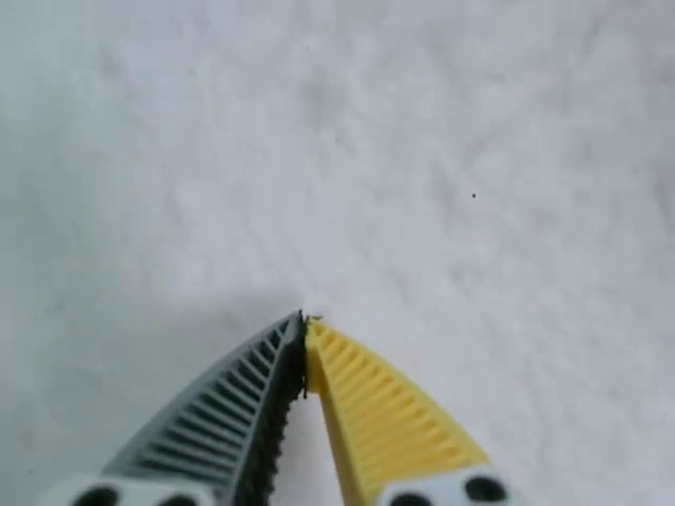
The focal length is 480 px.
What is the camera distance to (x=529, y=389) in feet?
0.42

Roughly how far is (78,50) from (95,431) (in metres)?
0.11

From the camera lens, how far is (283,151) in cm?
13.7

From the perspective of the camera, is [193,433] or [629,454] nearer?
[193,433]

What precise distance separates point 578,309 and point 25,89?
17.1cm

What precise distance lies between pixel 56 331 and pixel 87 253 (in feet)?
0.08

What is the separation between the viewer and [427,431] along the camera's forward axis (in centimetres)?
9.0

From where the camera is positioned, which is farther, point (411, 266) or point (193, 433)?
point (411, 266)

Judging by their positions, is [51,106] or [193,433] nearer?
[193,433]

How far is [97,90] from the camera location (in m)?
0.14

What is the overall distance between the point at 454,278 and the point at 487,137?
0.04 m

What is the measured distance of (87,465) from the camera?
5.29 inches

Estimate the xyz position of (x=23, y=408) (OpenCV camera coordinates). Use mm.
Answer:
(-87, 46, 137)

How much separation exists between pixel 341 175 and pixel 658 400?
10.3 centimetres

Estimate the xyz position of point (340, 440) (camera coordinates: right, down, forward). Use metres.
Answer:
(0.002, 0.037, 0.093)

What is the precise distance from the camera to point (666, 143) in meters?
0.13

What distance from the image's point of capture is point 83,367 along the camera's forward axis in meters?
0.14

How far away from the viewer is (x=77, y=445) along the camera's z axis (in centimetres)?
13.5

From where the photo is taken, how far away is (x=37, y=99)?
0.470 ft

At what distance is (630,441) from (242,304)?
110mm

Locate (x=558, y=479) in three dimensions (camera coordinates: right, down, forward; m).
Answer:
(0.060, 0.061, 0.126)
